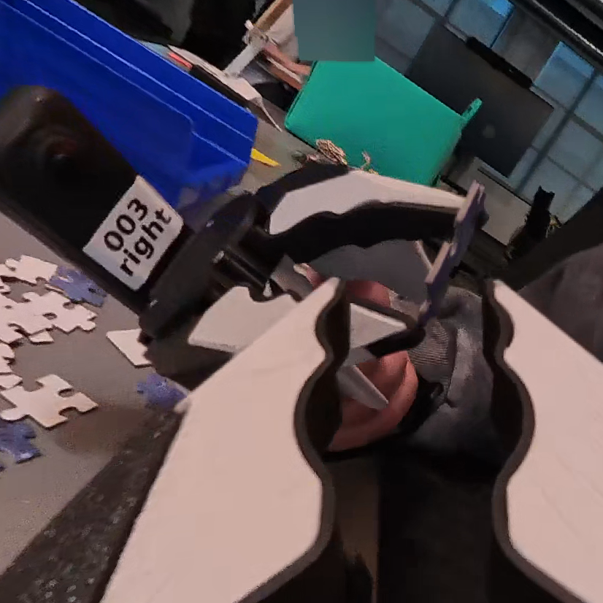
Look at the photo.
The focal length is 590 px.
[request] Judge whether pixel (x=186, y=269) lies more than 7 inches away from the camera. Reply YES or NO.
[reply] YES.
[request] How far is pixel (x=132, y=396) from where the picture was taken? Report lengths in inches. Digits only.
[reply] 13.2
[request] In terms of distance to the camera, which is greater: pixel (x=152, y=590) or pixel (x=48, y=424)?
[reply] pixel (x=48, y=424)
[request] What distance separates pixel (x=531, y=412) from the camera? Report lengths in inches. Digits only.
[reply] 3.4
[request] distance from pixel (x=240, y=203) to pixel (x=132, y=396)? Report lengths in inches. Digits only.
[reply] 5.2
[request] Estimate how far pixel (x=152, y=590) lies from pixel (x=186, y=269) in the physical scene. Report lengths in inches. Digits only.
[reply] 7.9
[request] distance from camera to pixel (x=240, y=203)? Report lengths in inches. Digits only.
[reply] 10.4
